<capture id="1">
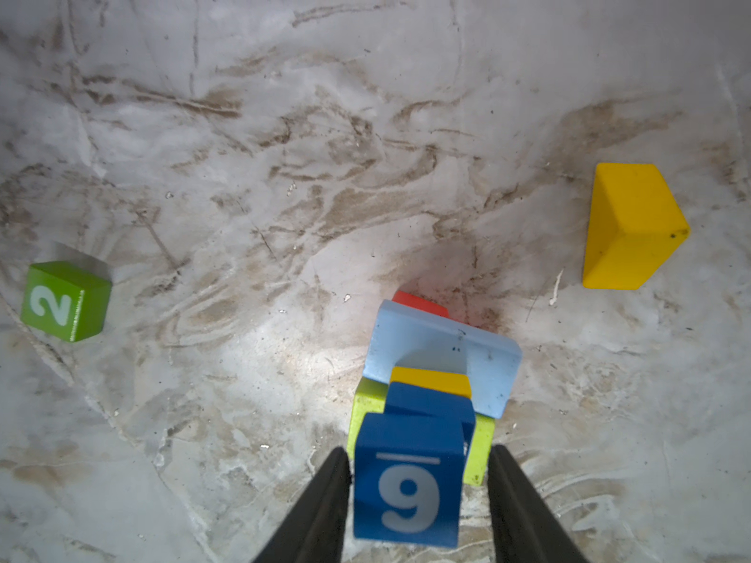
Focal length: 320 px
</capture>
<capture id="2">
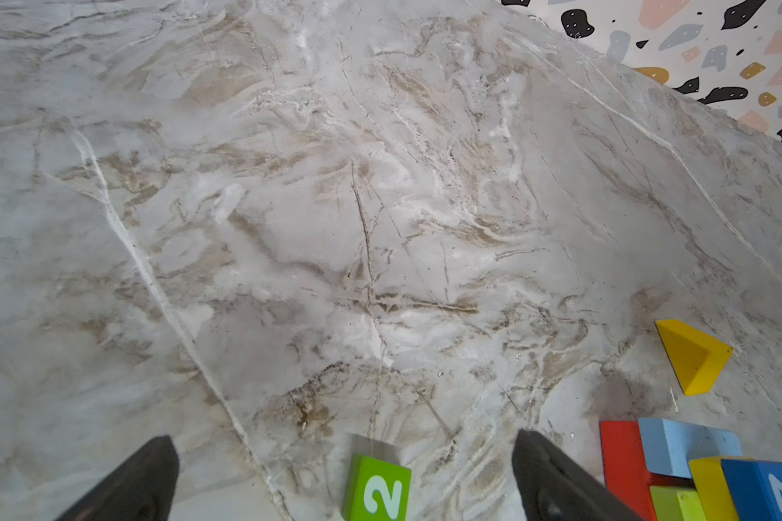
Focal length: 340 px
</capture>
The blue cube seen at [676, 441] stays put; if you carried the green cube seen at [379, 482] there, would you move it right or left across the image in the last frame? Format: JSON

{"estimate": "right"}

